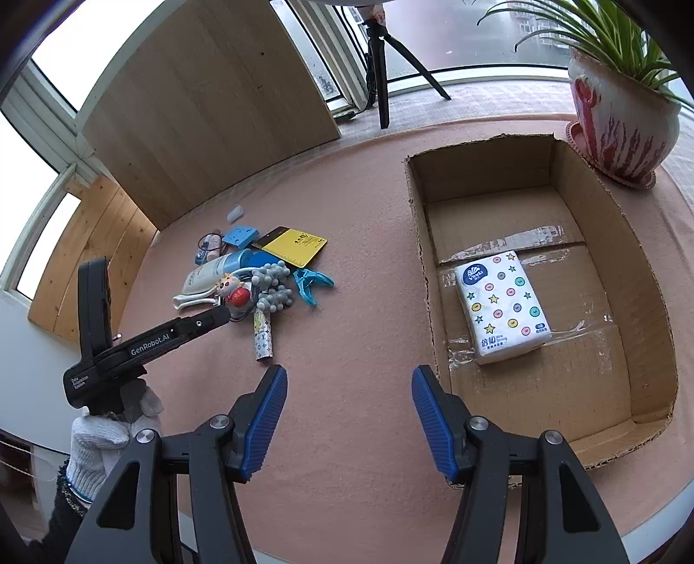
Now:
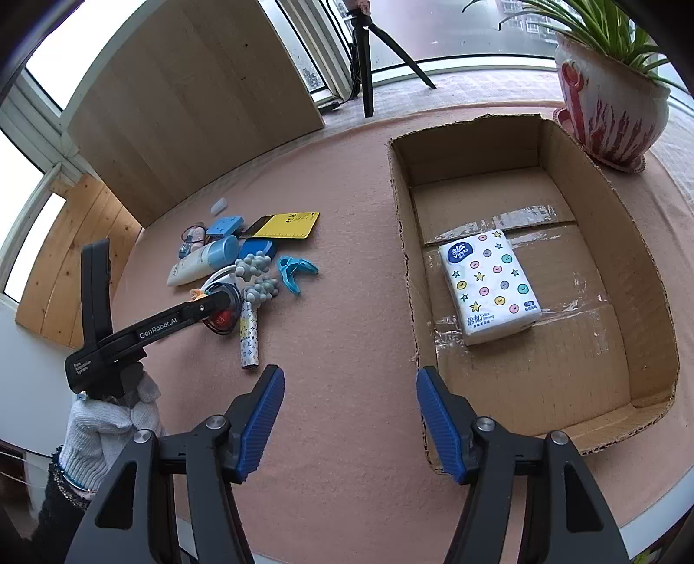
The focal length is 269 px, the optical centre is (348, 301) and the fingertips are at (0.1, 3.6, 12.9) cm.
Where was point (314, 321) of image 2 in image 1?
[329, 333]
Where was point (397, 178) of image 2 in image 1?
[415, 198]
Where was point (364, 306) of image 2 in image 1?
[378, 321]
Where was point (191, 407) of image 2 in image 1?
[205, 410]
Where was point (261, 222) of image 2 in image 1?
[277, 233]
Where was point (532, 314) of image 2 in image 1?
[542, 336]
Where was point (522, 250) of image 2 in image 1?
[533, 271]
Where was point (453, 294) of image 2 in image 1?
[468, 316]
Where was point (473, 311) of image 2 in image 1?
[487, 333]
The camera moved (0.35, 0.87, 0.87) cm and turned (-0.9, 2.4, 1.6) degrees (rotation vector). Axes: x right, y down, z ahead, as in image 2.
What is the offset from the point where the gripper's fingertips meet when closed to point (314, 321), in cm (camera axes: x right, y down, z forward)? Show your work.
Match in image 1: (329, 333)
Lens distortion: small
Corrected for the turn = (329, 333) rotated by (0.9, -2.4, -1.6) degrees = (319, 330)
Disparity in y = 330 - 321 = 9 px, too small to triangulate
Depth: about 23.3 cm
Right of the camera = (x - centre x) * depth / focal length = (314 - 348) * 23.3 / 269 = -2.9 cm
Down from the camera = (y - centre y) * depth / focal length = (321 - 301) * 23.3 / 269 = 1.7 cm
Offset = (right, down, depth) - fingertips = (-2.9, 1.7, 23.3) - (0.1, 3.6, 12.9) = (-3.0, -1.9, 10.4) cm
If I closed now, would that point be between the fingertips? no
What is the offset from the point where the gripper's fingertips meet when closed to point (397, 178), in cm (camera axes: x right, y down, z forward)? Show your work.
Match in image 1: (415, 198)
Lens distortion: too large to triangulate
Depth: about 19.0 cm
Right of the camera: about 3.8 cm
Down from the camera: about -9.5 cm
Offset = (right, down, depth) - fingertips = (3.8, -9.5, 19.0) - (0.1, 3.6, 12.9) = (3.7, -13.1, 6.1) cm
If I closed now, would that point be between the fingertips? no
